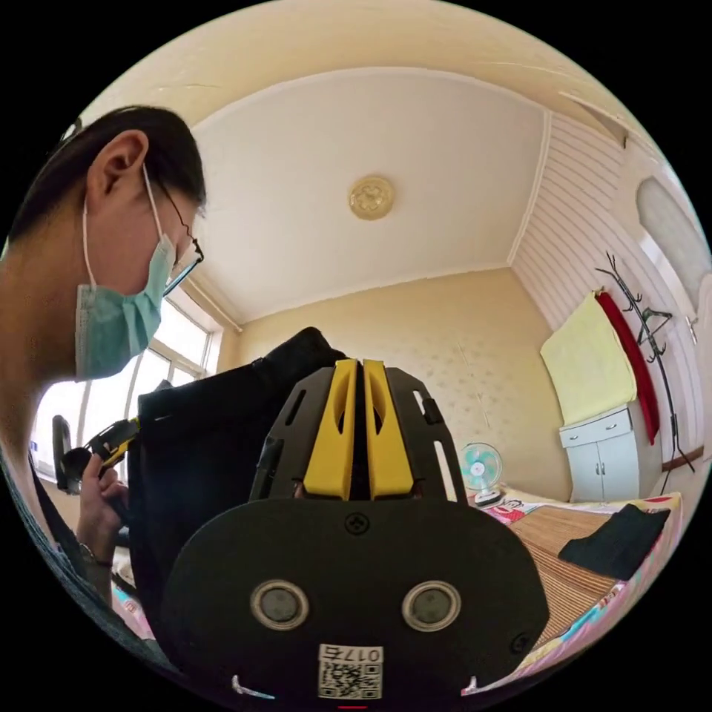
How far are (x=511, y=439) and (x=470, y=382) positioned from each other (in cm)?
70.5

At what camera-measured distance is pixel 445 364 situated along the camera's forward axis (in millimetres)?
2000

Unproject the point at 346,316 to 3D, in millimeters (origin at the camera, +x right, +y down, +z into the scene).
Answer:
(-115, -593, 2513)

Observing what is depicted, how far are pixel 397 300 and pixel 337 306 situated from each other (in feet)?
2.518

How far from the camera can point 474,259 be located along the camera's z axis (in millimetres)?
2171

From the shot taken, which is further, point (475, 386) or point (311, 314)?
point (311, 314)

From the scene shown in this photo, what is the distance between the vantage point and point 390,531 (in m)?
0.044

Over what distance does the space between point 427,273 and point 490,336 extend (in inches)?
43.24

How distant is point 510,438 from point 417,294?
1877mm

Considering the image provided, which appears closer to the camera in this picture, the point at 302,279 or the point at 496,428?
the point at 496,428

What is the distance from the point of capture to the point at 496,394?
177.1 cm

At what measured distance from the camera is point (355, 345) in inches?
91.87

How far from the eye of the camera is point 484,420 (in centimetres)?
172.4

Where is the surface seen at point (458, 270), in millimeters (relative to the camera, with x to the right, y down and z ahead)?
(1322, -1212, 2341)

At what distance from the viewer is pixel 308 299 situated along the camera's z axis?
2.769 meters

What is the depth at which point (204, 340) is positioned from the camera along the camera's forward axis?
2.593 meters

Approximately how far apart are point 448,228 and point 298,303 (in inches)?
84.41

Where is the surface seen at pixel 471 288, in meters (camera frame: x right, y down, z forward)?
(1.405, -0.921, 2.221)

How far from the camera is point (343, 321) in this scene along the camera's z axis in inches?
98.38

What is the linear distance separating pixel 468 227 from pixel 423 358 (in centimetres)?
155.3

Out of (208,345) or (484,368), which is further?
(208,345)
